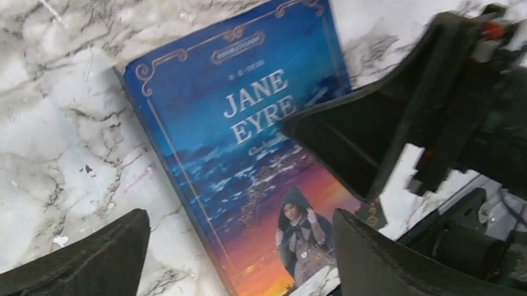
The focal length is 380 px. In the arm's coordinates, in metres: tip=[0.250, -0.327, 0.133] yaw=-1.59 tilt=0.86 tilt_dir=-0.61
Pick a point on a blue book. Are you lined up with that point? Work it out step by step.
Blue book: at (217, 86)
Where the gripper would land if it went straight down: (147, 169)
Error right in the picture ≈ 0.038 m
Error up in the picture ≈ 0.053 m
Picture right, in the arm's axes = (cos(yaw), sin(yaw)) = (cos(-1.59), sin(-1.59)) = (-0.019, -1.000)
Picture up, in the arm's axes = (-sin(yaw), cos(yaw)) = (1.000, -0.019)
Move = error right * picture right + error up * picture up = 0.038 * (-0.019, -1.000) + 0.053 * (1.000, -0.019) = (0.052, -0.039) m
New position = tip + move = (0.250, -0.327) + (0.052, -0.039) = (0.302, -0.366) m
Distance to move = sqrt(0.052^2 + (-0.039)^2) = 0.065 m
Lined up (within 0.02 m)? 0.065 >= 0.02, so no
